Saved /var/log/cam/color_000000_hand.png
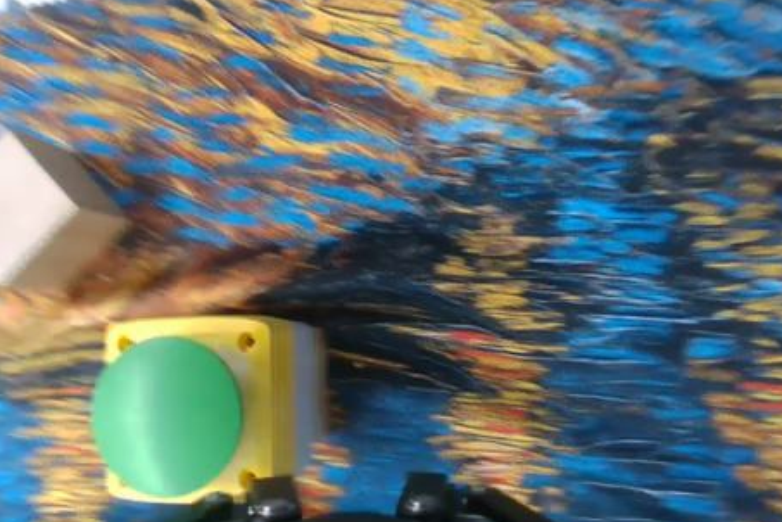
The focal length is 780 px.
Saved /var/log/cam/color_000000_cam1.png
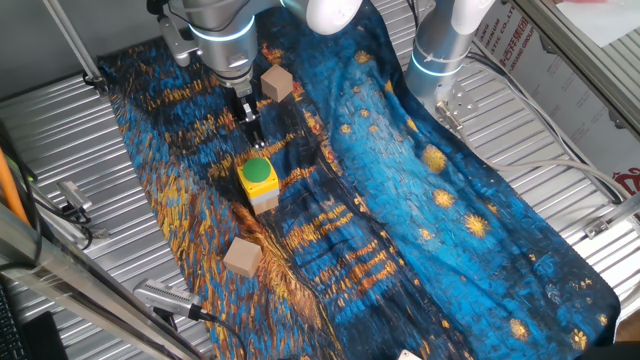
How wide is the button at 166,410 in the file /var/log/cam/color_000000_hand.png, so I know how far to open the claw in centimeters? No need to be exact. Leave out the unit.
6

